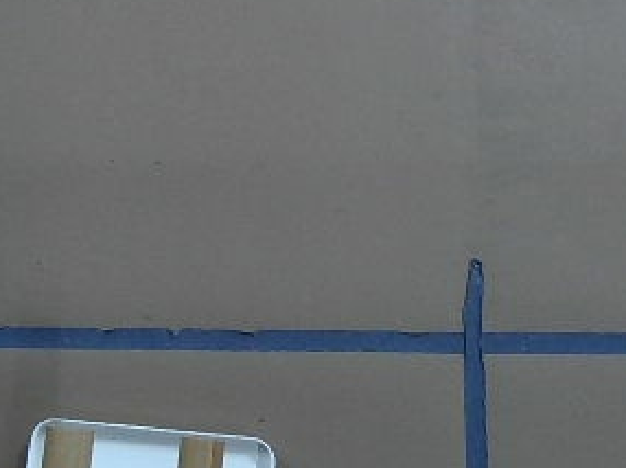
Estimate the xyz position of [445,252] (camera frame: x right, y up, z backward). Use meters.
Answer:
(0.060, -0.009, -0.469)

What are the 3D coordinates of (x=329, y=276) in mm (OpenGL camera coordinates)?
(7, -19, -463)

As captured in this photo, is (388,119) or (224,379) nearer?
(224,379)

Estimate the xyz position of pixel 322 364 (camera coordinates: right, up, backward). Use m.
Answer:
(0.004, -0.058, -0.454)

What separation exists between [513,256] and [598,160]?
0.201ft

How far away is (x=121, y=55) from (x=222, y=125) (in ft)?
0.191

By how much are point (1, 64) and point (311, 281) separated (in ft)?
0.580

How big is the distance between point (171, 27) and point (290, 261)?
125 mm

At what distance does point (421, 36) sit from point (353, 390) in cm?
17.0

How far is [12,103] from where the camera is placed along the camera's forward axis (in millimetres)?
468

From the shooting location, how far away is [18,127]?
46.5 cm

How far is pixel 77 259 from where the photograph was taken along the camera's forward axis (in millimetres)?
455

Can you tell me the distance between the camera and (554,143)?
48.4 cm

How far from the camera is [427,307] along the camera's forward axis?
0.463 meters

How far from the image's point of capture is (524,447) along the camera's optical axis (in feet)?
1.488

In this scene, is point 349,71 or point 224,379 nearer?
point 224,379

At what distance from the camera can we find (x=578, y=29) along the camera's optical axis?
497 mm

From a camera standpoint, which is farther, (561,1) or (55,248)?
(561,1)

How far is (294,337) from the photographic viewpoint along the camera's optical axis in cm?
45.5

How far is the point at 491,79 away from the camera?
488 millimetres

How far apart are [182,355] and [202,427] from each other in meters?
0.033
